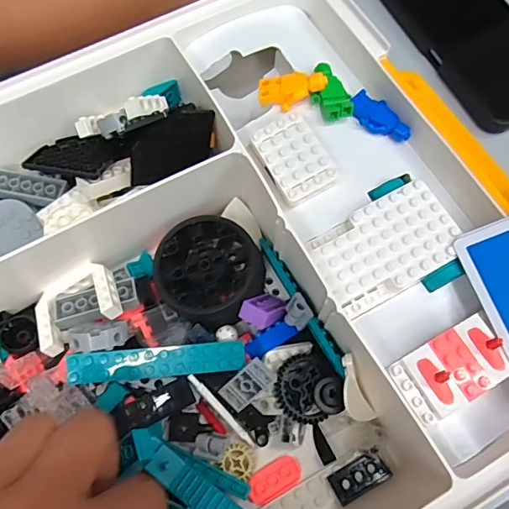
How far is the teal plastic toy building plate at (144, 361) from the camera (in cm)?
25.8
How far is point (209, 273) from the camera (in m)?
0.27
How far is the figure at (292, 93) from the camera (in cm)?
27.8
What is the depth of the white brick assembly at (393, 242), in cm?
25.5
